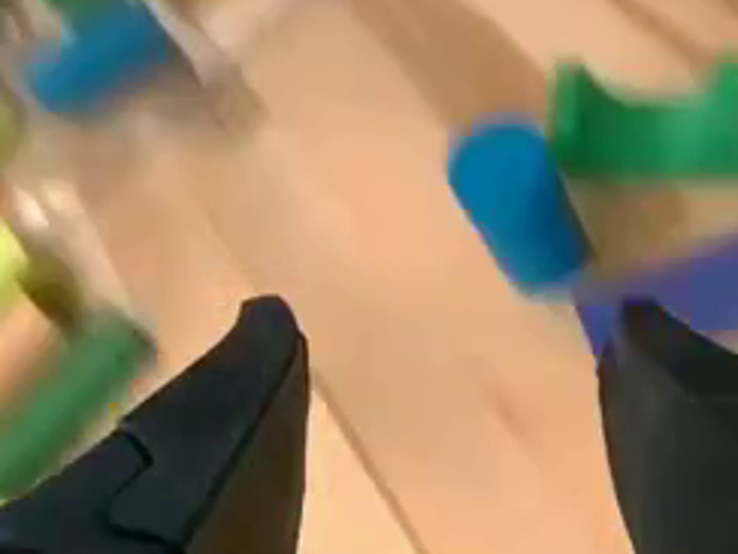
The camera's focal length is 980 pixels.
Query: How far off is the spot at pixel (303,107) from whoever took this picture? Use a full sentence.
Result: The spot at pixel (303,107) appears at a camera distance of 393 mm.
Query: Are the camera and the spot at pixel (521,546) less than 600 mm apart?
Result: yes
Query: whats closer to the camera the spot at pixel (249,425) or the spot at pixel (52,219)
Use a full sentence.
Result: Of the two, the spot at pixel (249,425) and the spot at pixel (52,219), the one nearest the camera is the spot at pixel (249,425).
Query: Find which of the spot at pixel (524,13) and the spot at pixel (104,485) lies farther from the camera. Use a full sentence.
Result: Of the spot at pixel (524,13) and the spot at pixel (104,485), the more distant from the viewpoint is the spot at pixel (524,13).
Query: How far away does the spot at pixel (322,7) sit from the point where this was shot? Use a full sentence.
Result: The camera sees the spot at pixel (322,7) at a depth of 415 mm.
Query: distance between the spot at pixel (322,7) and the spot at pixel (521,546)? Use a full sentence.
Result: Measured point to point, the spot at pixel (322,7) and the spot at pixel (521,546) are 240 mm apart.
